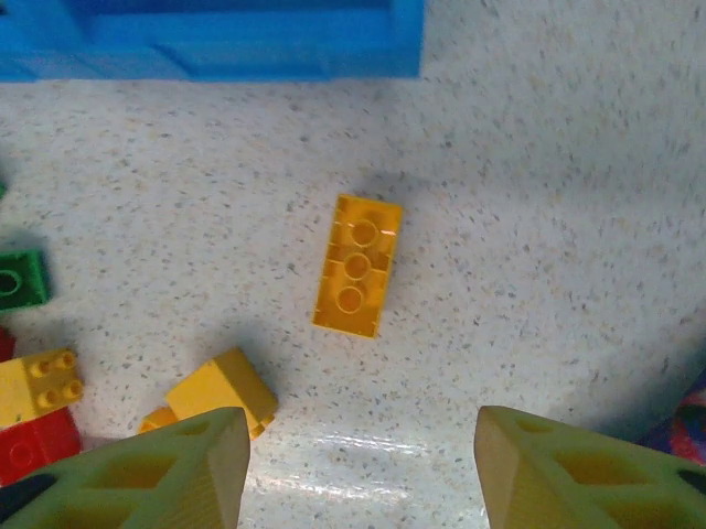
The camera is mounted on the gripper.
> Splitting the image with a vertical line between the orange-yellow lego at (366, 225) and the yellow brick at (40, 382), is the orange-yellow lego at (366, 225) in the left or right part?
right
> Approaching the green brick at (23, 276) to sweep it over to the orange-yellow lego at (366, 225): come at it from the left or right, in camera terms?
left
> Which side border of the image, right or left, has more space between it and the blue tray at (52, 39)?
right
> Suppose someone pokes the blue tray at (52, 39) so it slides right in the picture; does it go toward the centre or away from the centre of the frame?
toward the centre
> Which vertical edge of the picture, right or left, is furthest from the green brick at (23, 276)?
right
